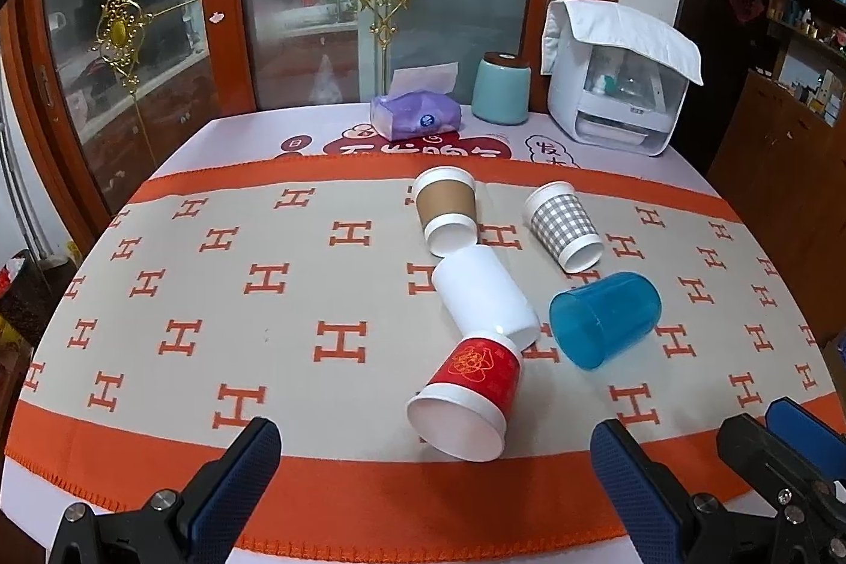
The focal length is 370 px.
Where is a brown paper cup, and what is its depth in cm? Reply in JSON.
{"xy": [444, 193], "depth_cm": 37.1}
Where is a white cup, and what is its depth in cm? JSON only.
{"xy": [474, 286], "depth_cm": 30.0}
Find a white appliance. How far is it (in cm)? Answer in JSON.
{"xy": [621, 69], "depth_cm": 50.3}
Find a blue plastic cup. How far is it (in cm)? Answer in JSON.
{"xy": [601, 318], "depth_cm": 27.5}
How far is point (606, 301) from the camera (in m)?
0.287
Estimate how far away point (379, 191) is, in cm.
46.5
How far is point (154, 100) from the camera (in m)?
1.116
